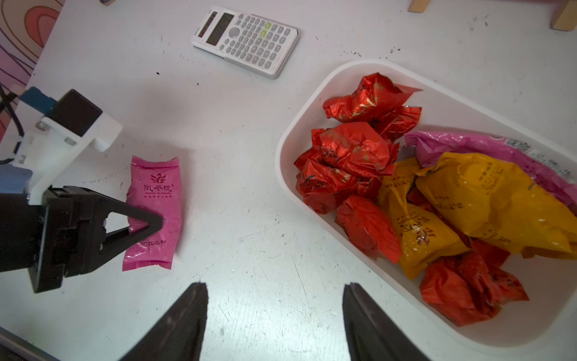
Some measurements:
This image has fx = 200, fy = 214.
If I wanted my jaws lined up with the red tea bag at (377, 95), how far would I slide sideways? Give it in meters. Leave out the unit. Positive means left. -0.088
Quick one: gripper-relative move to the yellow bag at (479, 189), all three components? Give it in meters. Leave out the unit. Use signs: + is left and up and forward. -0.146, +0.016, +0.069
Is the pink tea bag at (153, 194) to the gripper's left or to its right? left
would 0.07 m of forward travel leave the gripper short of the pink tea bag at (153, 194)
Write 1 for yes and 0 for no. 1
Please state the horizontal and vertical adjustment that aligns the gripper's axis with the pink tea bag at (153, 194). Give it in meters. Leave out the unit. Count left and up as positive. +0.167, -0.045
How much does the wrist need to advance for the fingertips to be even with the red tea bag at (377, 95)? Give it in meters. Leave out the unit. 0.138
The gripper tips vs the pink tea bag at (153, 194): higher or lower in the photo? lower
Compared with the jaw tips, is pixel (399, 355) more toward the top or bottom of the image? bottom
